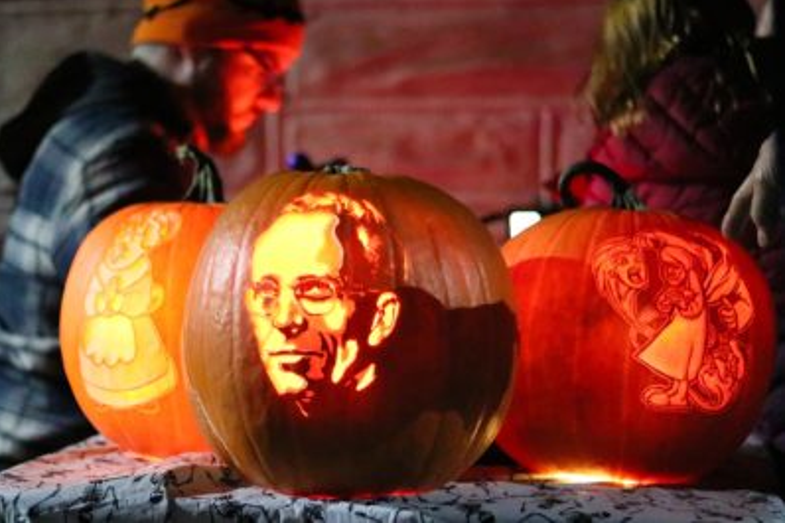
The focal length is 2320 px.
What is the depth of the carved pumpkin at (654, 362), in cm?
219.2
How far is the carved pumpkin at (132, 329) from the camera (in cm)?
232.8
